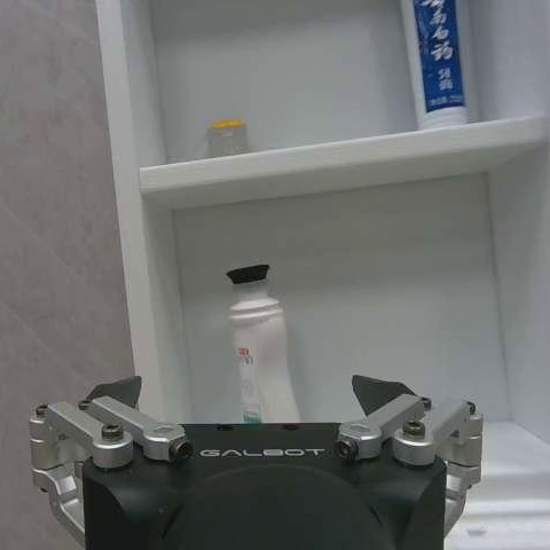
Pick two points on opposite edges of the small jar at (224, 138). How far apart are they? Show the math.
Physical size ≈ 3.3 cm
Edge pixels: (206, 140), (246, 136)
Size in pixels = √((246 - 206)² + (140 - 136)²) = 40 px
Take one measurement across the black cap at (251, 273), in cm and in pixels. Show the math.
Physical size ≈ 2.9 cm
Edge pixels: (230, 277), (268, 270)
Size in pixels = √((268 - 230)² + (277 - 270)²) = 39 px
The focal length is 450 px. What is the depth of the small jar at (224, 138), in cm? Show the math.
Depth = focal length × physical size / size in pixels = 450 × 3.3 / 40 = 37.1 cm
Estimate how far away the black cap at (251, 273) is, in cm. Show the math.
Depth = focal length × physical size / size in pixels = 450 × 2.9 / 39 = 33.5 cm
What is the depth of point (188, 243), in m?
0.410
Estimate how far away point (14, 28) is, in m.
0.408
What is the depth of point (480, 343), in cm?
37.6
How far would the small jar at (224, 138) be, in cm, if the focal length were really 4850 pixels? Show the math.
Depth = focal length × physical size / size in pixels = 4850 × 3.3 / 40 = 400.1 cm
